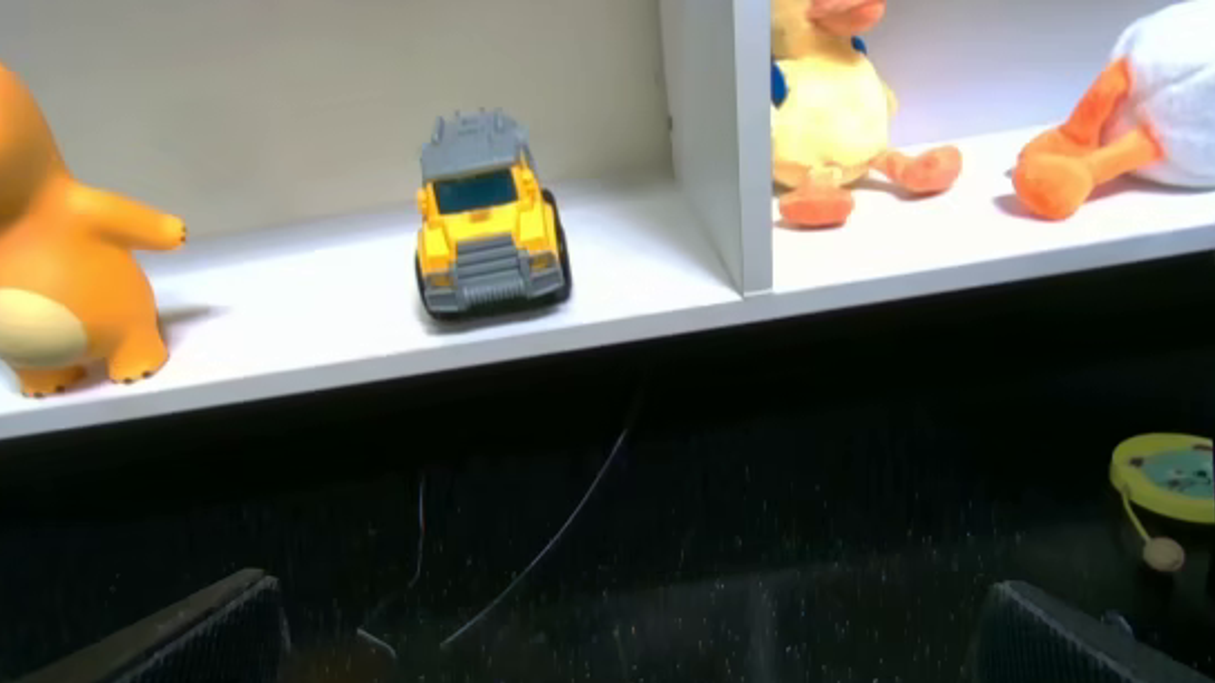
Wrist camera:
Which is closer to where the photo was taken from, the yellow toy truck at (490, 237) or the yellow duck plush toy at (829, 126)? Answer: The yellow toy truck
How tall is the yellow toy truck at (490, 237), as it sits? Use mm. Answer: 72 mm
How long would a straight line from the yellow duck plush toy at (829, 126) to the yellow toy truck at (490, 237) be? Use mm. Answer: 173 mm
